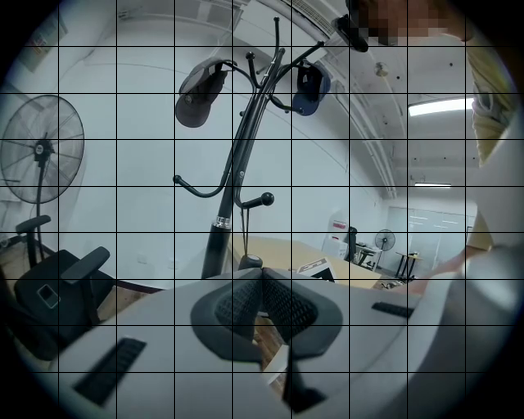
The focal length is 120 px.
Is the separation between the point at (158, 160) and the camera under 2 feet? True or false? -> False.
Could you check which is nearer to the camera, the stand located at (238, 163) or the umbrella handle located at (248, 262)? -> The umbrella handle.
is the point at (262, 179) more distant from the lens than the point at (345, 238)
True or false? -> False.
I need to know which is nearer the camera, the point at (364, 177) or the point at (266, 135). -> The point at (266, 135).
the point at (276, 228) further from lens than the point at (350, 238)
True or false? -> False.
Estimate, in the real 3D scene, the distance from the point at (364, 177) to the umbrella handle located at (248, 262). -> 11.6 feet.
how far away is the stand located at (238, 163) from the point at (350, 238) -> 9.1 feet.
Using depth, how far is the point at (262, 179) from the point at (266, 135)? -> 1.6 feet.
